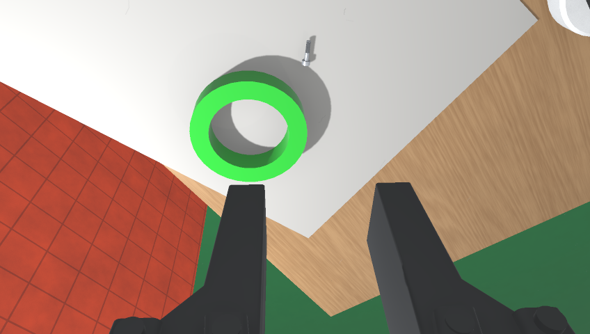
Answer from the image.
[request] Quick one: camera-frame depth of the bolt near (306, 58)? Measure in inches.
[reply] It's about 14.4 in away.
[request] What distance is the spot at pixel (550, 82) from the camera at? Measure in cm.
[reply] It's roughly 40.4 cm from the lens.
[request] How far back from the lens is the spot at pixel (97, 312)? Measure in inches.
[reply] I'd estimate 25.6 in.
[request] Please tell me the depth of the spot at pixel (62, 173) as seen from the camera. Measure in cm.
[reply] Approximately 73.0 cm.
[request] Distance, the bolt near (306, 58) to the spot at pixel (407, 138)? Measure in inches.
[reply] It's about 5.6 in.
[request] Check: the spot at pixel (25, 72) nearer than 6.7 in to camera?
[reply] no
